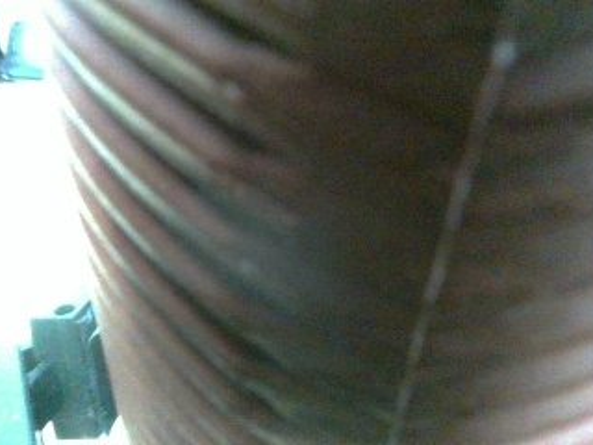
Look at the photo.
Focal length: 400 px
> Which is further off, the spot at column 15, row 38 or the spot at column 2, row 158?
Farther: the spot at column 15, row 38
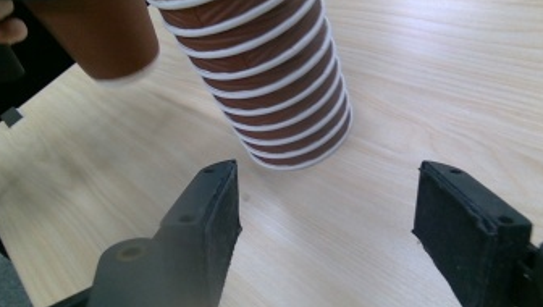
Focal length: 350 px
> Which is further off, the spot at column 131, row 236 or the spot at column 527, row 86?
Farther: the spot at column 131, row 236
